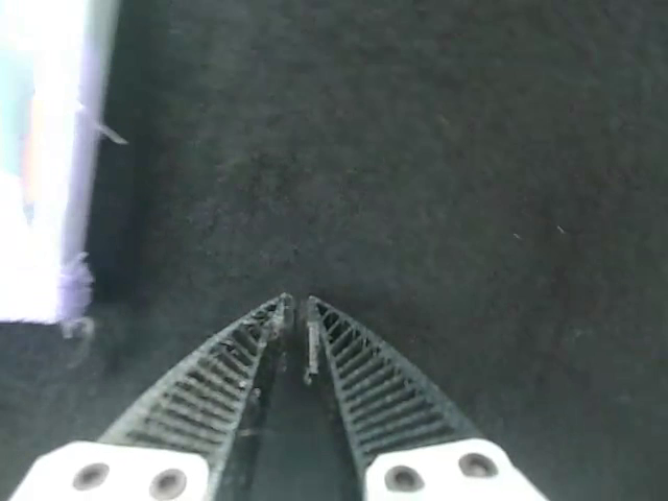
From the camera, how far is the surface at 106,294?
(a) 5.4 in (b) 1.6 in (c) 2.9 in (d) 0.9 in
(a)
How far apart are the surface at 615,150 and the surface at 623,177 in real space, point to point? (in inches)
0.4 in
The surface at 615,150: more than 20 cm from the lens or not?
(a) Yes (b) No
(b)
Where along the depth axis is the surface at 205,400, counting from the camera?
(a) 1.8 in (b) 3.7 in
(b)
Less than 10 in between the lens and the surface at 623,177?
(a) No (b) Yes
(b)
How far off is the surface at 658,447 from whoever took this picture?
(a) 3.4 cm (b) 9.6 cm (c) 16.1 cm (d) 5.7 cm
(c)
